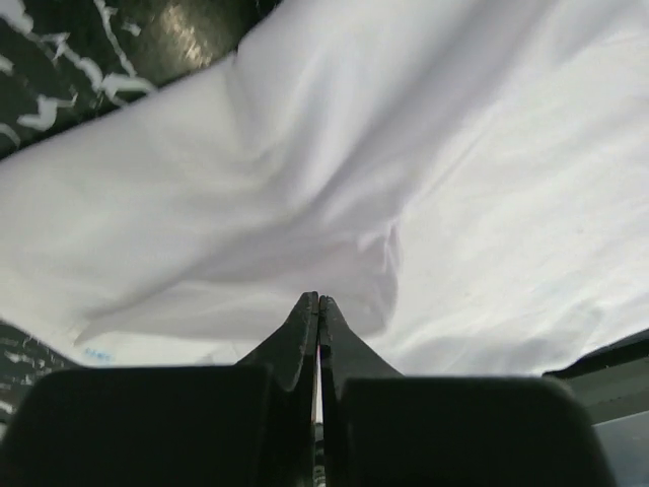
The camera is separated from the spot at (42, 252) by 17.8 cm.
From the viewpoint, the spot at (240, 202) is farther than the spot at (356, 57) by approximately 3.7 cm.
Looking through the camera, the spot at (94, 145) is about 15.0 cm away.
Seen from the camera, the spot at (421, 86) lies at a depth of 14.8 cm.
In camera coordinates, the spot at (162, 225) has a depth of 18.0 cm.
